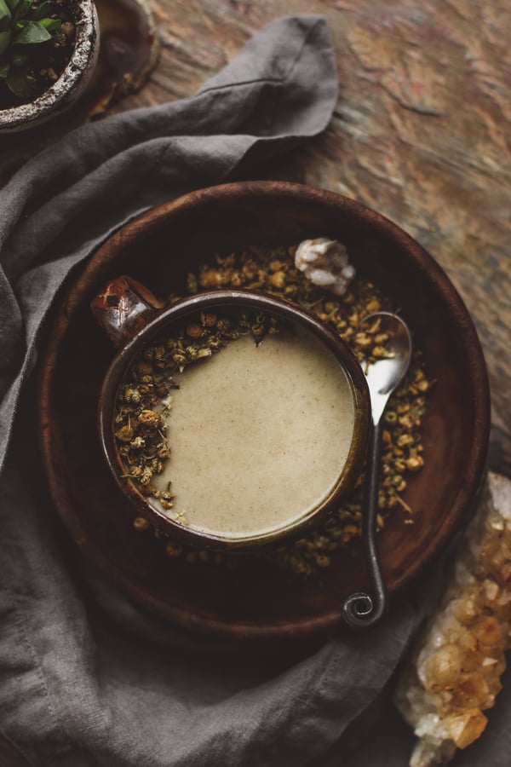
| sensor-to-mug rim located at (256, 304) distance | 444 mm |
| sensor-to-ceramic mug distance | 450 mm |
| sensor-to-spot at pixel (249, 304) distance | 445 mm |
